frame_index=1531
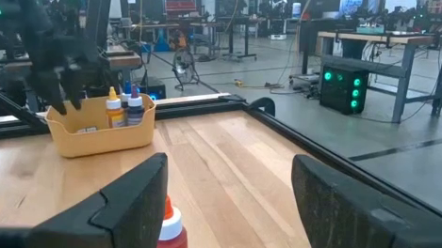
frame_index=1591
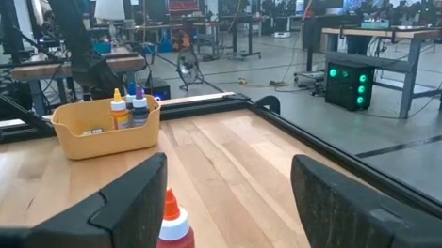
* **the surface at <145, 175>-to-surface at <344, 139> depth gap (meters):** 2.69
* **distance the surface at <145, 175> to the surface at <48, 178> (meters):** 0.50
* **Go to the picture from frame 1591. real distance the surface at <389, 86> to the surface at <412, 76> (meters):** 0.57
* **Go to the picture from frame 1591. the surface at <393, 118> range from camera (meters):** 3.26
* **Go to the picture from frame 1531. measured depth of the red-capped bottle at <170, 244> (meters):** 0.24
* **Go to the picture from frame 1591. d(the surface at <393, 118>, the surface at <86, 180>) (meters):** 3.42
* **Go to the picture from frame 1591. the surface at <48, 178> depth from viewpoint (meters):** 0.50
